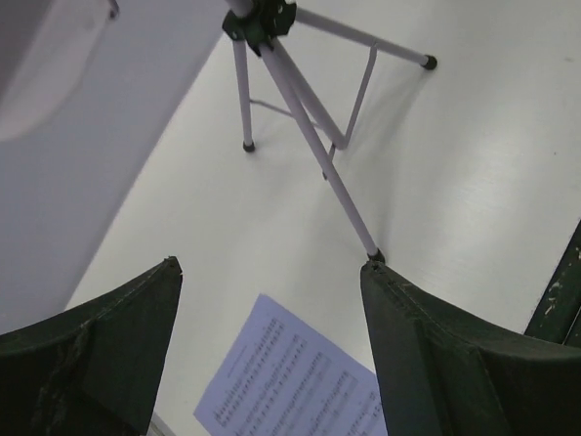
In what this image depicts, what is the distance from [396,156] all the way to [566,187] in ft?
0.681

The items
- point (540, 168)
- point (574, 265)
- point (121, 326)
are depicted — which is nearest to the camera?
point (121, 326)

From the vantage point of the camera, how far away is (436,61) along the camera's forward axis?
567 mm

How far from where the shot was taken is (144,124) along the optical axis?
76.1 centimetres

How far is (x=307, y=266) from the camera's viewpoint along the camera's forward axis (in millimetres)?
561

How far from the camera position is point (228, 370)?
1.858 ft

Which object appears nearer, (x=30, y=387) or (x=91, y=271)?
(x=30, y=387)

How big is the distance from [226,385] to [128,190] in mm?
449

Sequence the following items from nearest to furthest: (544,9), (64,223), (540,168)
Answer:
(540,168) → (544,9) → (64,223)

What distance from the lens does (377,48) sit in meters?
0.471

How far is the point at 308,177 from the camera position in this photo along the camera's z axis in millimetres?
606

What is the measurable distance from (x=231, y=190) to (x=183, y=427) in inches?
15.13

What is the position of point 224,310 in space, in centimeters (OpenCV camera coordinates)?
(-10.5, 14.6, 60.1)

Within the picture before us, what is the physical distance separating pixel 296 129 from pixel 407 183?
215 mm

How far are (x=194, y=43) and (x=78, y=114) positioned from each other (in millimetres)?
275

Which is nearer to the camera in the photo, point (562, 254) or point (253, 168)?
point (562, 254)

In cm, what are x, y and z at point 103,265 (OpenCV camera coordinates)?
(-37.6, 9.5, 75.9)

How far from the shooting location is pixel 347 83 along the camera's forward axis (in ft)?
2.060

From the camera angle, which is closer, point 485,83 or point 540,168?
point 540,168

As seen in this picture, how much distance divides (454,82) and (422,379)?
55.3 cm

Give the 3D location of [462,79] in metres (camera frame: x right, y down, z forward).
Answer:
(0.244, -0.196, 0.542)

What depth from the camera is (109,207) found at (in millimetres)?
767

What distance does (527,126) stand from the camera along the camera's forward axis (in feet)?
1.592
